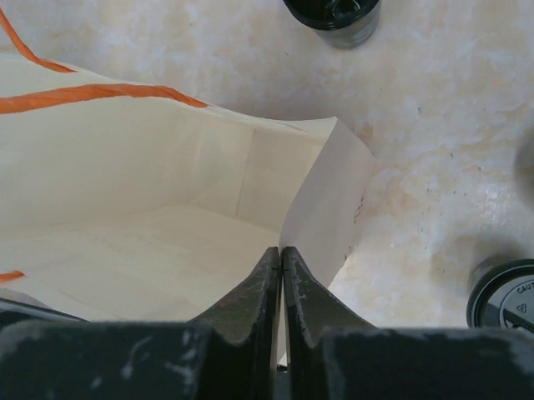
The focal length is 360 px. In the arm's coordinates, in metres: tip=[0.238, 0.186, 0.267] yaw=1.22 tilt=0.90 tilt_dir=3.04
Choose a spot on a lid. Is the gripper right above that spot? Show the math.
Lid: at (533, 297)
Going straight down, the gripper lands at: (354, 220)
Error right in the image ≈ 0.141 m
Error up in the image ≈ -0.048 m
Image right, in the arm's axes = (cos(yaw), sin(yaw)) = (cos(1.22), sin(1.22)) = (0.344, 0.939)
Image up, in the arm's axes = (-sin(yaw), cos(yaw)) = (-0.939, 0.344)
Move = error right × image right + error up × image up = 0.141 × (0.344, 0.939) + (-0.048) × (-0.939, 0.344) = (0.094, 0.116) m
Target = tip + move = (0.238, 0.186) + (0.094, 0.116) = (0.332, 0.302) m
Distance to move = √(0.094² + 0.116²) = 0.149 m
Lined up (within 0.02 m)? 0.149 ≥ 0.02, so no
